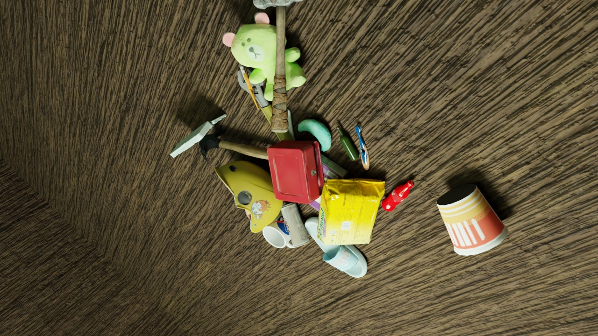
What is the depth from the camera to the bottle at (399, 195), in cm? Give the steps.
Opposite edges: (383, 209), (413, 181)
True size across the line of sight ≈ 10.4 cm
Size in pixels = sqrt((413 - 383)^2 + (209 - 181)^2) = 41 px
Focal length ≈ 430 px
Distance = focal length * true size / size in pixels = 430 * 10.4 / 41 = 109.1 cm
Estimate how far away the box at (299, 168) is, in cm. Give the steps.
Opposite edges: (296, 140), (296, 203)
True size across the line of sight ≈ 16.7 cm
Size in pixels = 203 - 140 = 63 px
Distance = focal length * true size / size in pixels = 430 * 16.7 / 63 = 114.0 cm
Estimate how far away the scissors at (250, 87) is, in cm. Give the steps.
Opposite edges: (240, 65), (259, 109)
True size across the line of sight ≈ 12.6 cm
Size in pixels = sqrt((259 - 240)^2 + (109 - 65)^2) = 48 px
Distance = focal length * true size / size in pixels = 430 * 12.6 / 48 = 112.9 cm
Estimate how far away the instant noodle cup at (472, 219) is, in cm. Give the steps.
Opposite edges: (459, 186), (485, 251)
True size across the line of sight ≈ 15.9 cm
Size in pixels = sqrt((485 - 459)^2 + (251 - 186)^2) = 70 px
Distance = focal length * true size / size in pixels = 430 * 15.9 / 70 = 97.7 cm
